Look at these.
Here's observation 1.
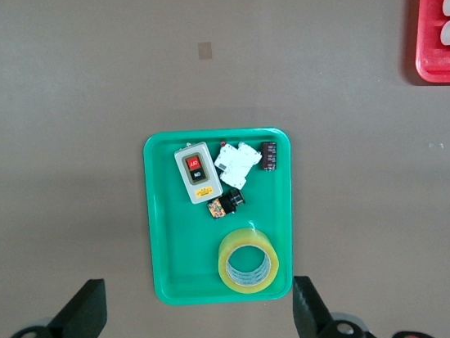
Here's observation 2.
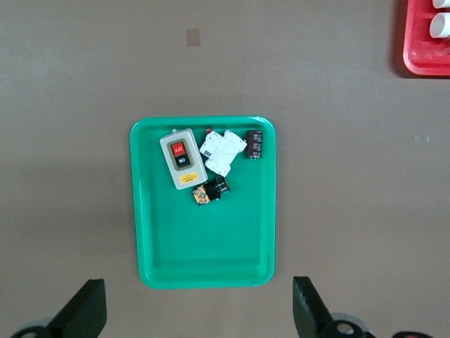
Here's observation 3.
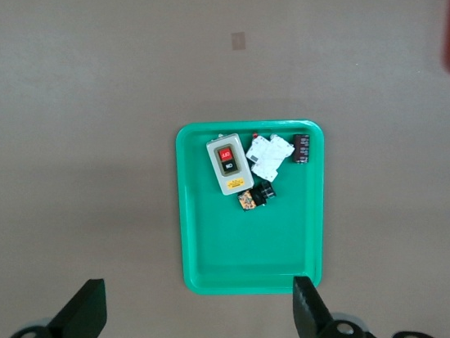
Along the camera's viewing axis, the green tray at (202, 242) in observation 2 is 635 mm out.
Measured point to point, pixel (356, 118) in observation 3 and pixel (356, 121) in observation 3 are 6 mm apart.
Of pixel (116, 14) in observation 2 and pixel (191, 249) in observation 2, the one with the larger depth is pixel (191, 249) in observation 2.
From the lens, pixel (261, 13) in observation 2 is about 560 mm away.
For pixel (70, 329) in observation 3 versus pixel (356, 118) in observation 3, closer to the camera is pixel (70, 329) in observation 3.
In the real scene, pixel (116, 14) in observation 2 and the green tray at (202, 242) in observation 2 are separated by 453 mm, point to point.
